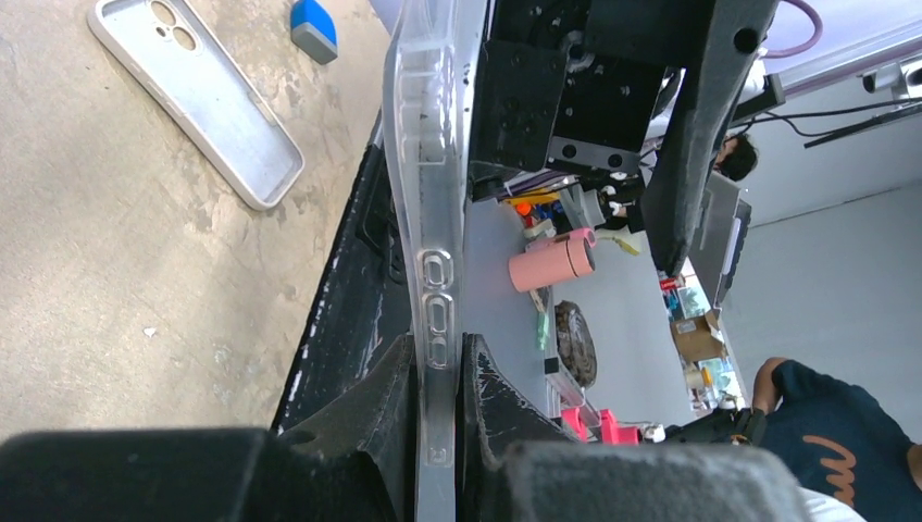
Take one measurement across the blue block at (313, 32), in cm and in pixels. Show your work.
Actual size ≈ 4.6 cm
Edge pixels: (290, 32), (336, 32)
Apparent size = 336 - 290 = 46 px
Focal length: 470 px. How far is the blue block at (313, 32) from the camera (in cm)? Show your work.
Distance from the camera = focal length × actual size / apparent size = 470 × 4.6 / 46 = 47.0 cm
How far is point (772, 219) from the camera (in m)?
3.180
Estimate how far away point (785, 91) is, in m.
0.679
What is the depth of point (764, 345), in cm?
277.1
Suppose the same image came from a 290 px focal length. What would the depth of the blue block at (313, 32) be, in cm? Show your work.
Distance from the camera = focal length × actual size / apparent size = 290 × 4.6 / 46 = 29.0 cm
